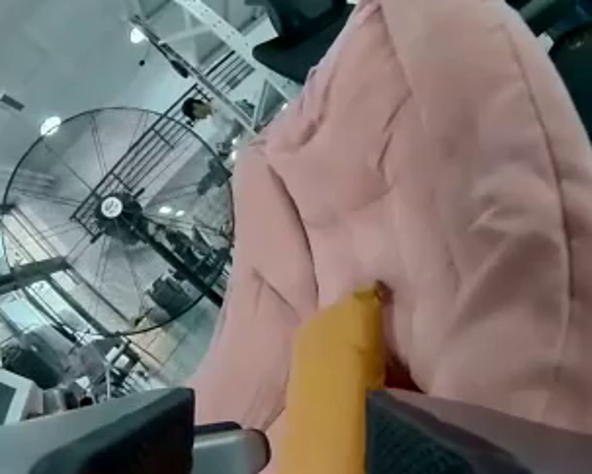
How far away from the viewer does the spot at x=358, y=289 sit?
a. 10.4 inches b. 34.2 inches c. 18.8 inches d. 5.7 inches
c
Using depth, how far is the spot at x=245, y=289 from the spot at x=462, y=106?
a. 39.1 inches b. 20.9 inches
b
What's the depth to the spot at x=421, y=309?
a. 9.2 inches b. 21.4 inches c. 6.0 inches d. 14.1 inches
d
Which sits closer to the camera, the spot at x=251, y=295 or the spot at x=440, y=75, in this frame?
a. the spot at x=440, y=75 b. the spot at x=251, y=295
a
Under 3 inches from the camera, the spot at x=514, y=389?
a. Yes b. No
b
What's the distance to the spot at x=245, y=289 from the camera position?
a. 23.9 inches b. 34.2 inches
a
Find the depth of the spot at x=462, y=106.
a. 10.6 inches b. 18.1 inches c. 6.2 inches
c
